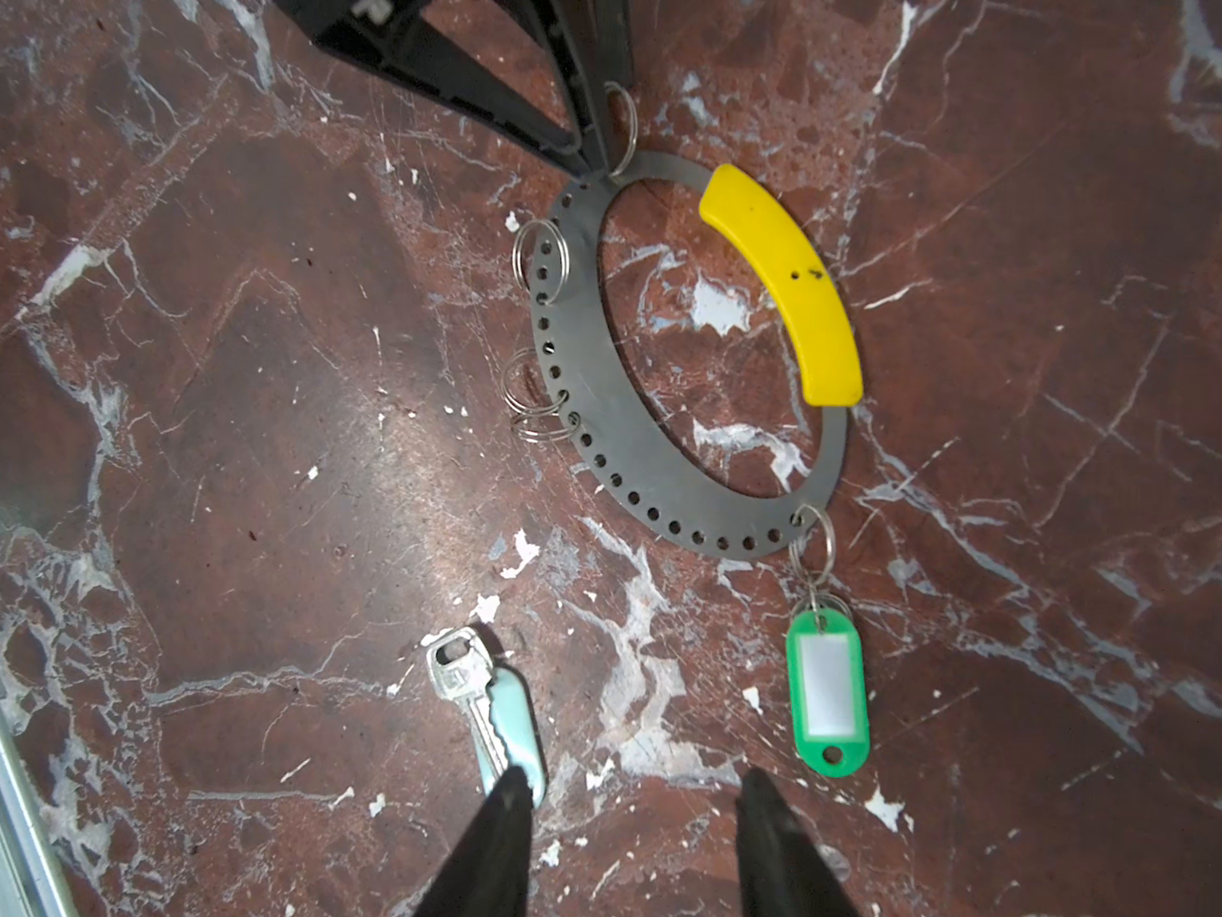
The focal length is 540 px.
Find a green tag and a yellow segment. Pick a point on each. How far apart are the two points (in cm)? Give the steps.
Green tag: pixel (830, 717), depth: about 16.6 cm
Yellow segment: pixel (739, 208), depth: about 17.1 cm
Gap in the image plane: about 15.1 cm
Depth gap = 17.1 - 16.6 = 0.5 cm
Distance = sqrt(gap in the image plane^2 + depth gap^2) = sqrt(15.1^2 + 0.5^2) = 15.1 cm
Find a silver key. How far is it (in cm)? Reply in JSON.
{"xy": [457, 654], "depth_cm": 19.3}
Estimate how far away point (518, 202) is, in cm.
19.0
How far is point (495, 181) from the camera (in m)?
0.19
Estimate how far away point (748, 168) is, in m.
0.18
